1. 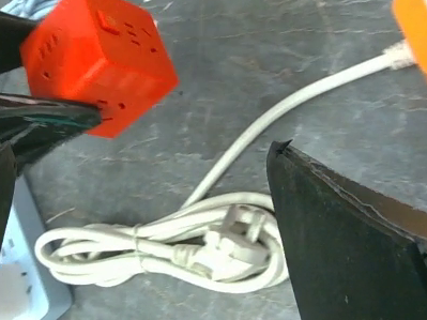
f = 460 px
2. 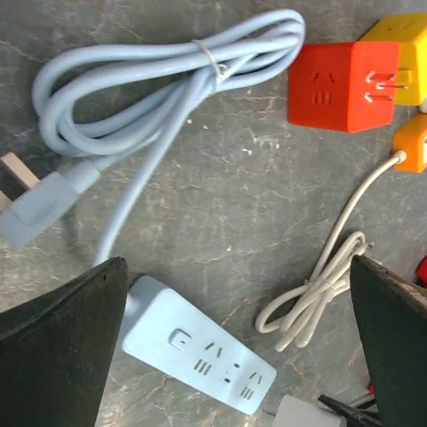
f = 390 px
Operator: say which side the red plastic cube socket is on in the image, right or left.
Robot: Right.
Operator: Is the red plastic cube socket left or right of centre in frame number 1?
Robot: Left.
